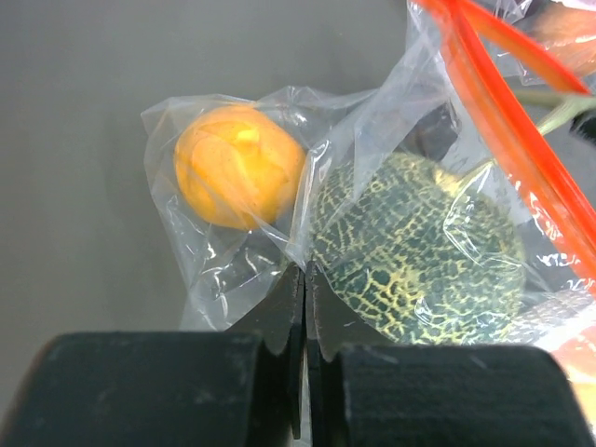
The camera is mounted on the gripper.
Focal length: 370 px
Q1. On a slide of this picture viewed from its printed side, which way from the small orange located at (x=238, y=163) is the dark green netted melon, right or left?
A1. right

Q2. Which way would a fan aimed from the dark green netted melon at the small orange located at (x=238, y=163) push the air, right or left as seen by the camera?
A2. left

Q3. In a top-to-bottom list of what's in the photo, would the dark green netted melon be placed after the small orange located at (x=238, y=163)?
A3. yes

